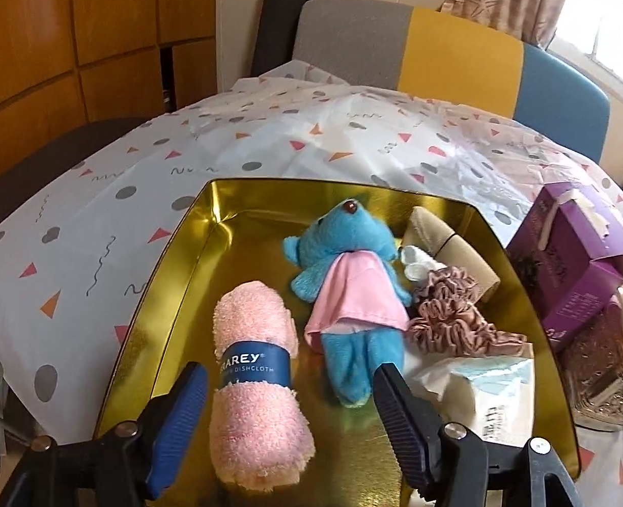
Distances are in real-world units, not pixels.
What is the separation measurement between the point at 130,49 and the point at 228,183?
971mm

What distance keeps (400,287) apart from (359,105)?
46.8cm

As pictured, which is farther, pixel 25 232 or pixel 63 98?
pixel 63 98

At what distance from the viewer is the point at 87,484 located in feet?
0.161

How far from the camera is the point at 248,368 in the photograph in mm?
159

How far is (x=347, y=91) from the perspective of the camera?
0.745m

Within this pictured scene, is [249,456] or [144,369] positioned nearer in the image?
[249,456]

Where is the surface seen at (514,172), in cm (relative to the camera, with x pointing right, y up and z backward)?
(45.8, 19.2, -58.2)

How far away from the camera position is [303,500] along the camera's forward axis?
0.133 metres

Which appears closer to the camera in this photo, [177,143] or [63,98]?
[177,143]

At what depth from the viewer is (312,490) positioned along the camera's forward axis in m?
0.138

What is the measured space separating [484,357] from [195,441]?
0.581 feet

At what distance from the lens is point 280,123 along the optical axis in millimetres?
501

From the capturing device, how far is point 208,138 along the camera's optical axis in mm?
468

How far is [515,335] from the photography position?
0.153 m

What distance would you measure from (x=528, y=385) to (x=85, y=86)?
1.143 meters

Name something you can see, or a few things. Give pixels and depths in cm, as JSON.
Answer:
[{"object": "gold tray", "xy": [170, 295], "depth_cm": 21.0}, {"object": "pink dishcloth", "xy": [254, 387], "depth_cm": 14.9}]

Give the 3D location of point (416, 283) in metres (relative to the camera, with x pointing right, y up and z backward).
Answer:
(0.080, -0.021, -0.229)
